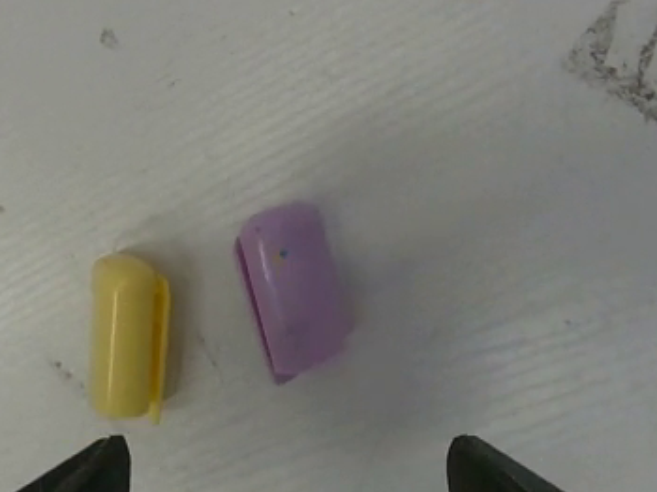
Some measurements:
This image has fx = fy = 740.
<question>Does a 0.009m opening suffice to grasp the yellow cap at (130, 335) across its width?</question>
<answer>no</answer>
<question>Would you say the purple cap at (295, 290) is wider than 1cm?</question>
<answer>yes</answer>
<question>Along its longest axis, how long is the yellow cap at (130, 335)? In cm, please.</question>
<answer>It's 4.1cm long.</answer>
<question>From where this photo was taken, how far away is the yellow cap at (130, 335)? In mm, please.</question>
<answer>Roughly 187mm from the viewpoint.</answer>
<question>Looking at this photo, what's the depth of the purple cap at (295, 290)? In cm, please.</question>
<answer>Maybe 18.4cm.</answer>
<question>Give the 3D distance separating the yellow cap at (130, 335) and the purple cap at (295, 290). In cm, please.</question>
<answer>4.3cm or so.</answer>
